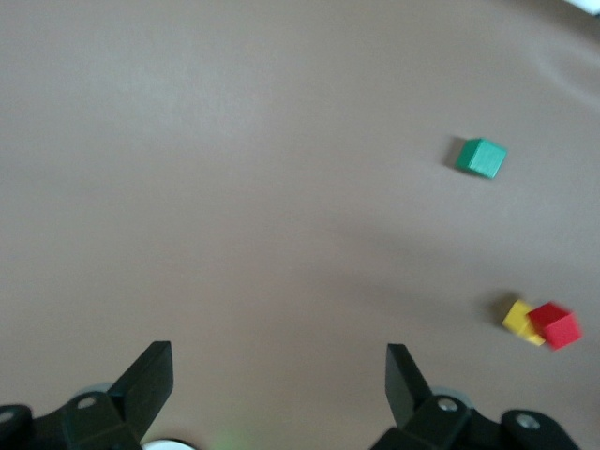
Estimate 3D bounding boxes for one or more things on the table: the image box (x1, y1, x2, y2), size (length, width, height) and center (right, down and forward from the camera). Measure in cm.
- teal cube: [456, 138, 507, 179]; [5.5, 5.5, 4.0]; [29.4, -10.8, 59.3] cm

